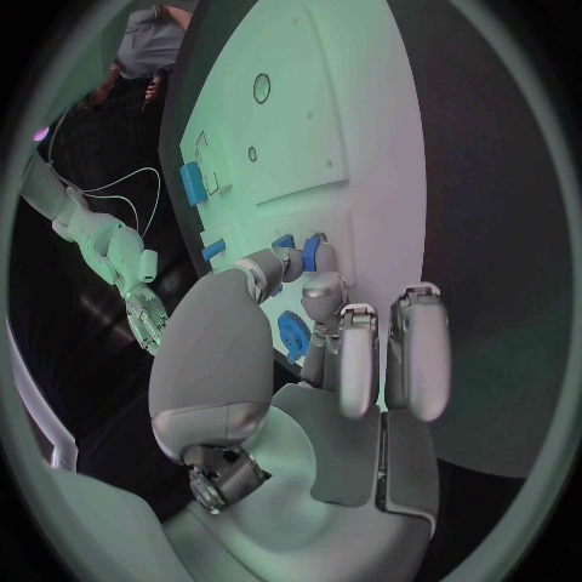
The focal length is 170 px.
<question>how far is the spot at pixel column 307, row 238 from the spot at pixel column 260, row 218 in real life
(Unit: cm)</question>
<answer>7.2</answer>
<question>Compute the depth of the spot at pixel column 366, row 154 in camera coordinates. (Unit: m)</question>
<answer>0.084</answer>
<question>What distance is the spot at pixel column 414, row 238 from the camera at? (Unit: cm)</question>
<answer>8.7</answer>
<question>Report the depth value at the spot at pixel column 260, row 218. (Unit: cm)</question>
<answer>18.1</answer>
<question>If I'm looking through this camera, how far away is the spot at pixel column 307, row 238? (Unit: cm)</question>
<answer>13.9</answer>
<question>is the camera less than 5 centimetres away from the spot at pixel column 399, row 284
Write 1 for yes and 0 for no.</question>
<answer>0</answer>
